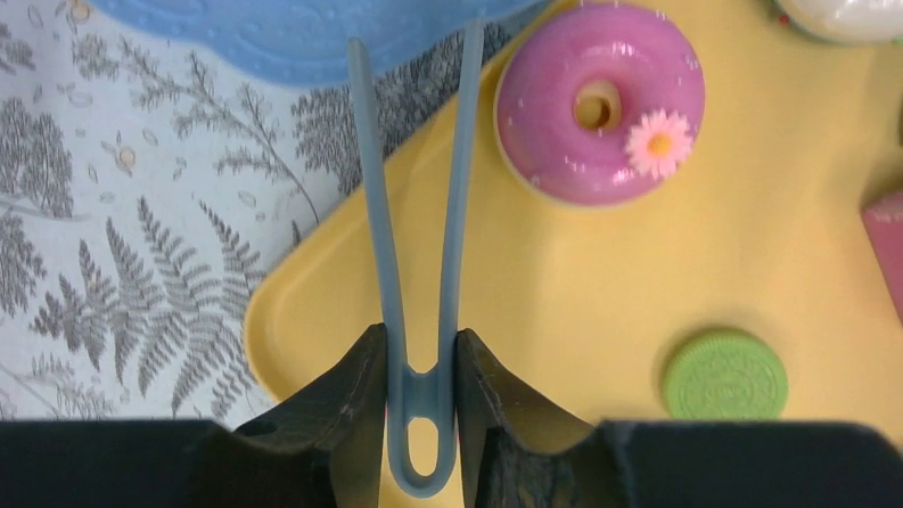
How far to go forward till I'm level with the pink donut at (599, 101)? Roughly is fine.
8 cm
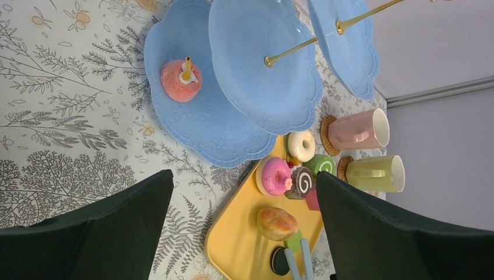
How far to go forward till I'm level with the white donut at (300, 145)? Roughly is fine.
22 cm
